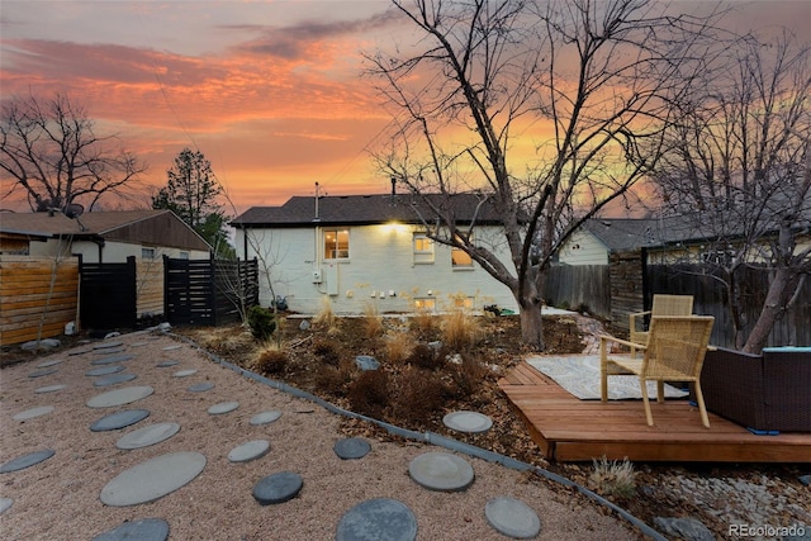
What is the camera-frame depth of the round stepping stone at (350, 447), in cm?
282.0
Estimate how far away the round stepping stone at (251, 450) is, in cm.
279.5
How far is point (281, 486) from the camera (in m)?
2.31
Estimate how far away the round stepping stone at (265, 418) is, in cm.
342.4
